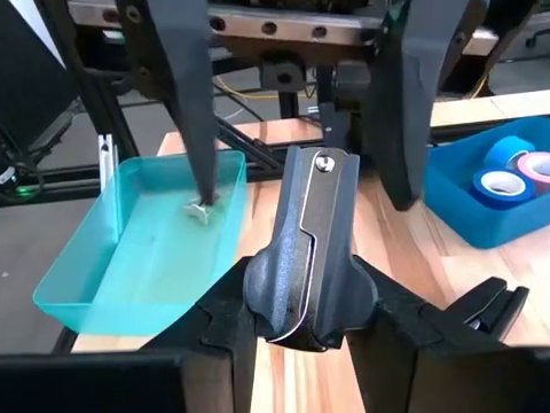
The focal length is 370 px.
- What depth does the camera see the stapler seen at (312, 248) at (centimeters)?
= 9.2
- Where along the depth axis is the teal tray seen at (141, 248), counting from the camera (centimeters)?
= 49.5
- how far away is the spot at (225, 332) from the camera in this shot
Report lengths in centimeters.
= 6.4
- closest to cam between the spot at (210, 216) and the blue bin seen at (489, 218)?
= blue bin seen at (489, 218)
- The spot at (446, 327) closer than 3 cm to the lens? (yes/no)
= no
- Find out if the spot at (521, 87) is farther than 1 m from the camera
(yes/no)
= yes
